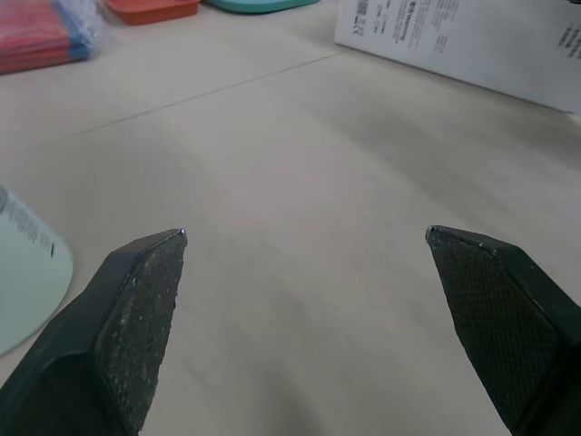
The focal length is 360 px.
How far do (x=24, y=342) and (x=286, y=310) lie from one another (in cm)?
11.8

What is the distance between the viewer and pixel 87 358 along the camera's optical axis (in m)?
0.053

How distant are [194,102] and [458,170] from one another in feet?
0.735

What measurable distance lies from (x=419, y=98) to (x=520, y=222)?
16.7 centimetres

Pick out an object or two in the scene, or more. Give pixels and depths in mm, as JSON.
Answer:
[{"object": "white cardboard fan box", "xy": [472, 35], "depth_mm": 349}]

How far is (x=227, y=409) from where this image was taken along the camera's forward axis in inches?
5.52

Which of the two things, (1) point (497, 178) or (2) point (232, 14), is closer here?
(1) point (497, 178)

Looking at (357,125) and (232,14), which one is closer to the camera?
(357,125)

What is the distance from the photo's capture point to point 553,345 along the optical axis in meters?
0.059

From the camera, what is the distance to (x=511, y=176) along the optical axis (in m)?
0.261

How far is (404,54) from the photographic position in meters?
0.390

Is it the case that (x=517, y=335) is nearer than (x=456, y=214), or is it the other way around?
(x=517, y=335)

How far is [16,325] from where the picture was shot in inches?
6.13

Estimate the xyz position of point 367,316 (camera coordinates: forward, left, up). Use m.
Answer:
(0.173, -0.036, -0.048)

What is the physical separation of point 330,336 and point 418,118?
22.9 cm

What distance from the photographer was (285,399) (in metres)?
0.144

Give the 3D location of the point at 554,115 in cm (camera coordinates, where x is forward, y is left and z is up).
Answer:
(33.7, -25.1, 9.7)

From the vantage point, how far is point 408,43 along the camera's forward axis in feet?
1.254
